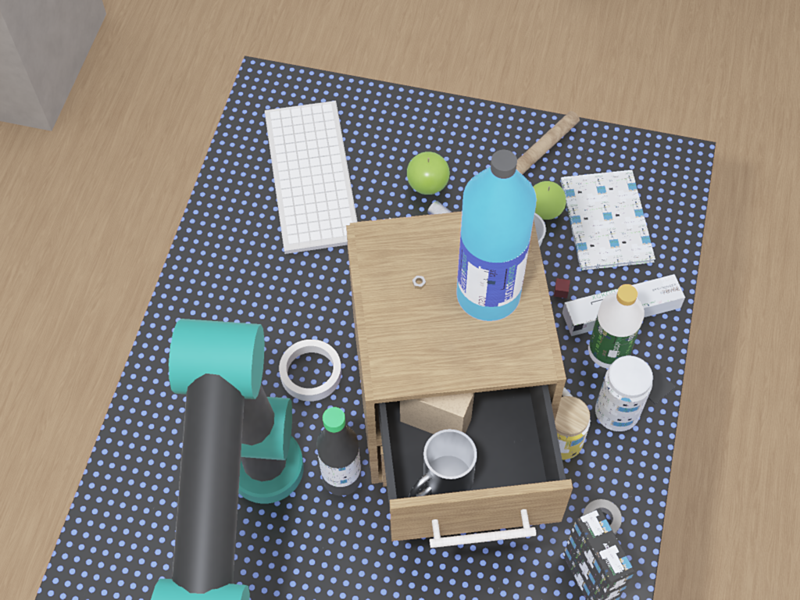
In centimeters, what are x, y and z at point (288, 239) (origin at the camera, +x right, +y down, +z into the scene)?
(-18.9, -10.3, 204.4)

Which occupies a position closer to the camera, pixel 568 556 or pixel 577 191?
pixel 568 556

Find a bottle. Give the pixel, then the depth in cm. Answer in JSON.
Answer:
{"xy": [494, 239], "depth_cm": 145.4}

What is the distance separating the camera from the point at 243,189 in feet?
6.938

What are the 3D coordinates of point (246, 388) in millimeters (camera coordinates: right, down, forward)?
(-175, 101, 1379)

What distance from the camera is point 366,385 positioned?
1.591 metres

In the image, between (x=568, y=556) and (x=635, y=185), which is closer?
(x=568, y=556)

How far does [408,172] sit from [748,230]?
52.55 inches

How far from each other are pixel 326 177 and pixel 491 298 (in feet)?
2.024

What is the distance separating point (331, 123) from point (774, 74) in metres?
1.665

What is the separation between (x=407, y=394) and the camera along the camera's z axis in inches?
62.40

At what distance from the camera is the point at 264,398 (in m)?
1.573

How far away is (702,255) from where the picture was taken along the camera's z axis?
119.80 inches

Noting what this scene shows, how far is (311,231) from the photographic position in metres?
2.054

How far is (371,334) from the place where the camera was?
162.8cm

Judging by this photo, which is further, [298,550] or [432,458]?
[298,550]

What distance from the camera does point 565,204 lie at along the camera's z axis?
80.81 inches

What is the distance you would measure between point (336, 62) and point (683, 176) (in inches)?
58.01

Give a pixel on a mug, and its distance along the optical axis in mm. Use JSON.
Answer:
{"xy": [447, 461], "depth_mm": 1690}
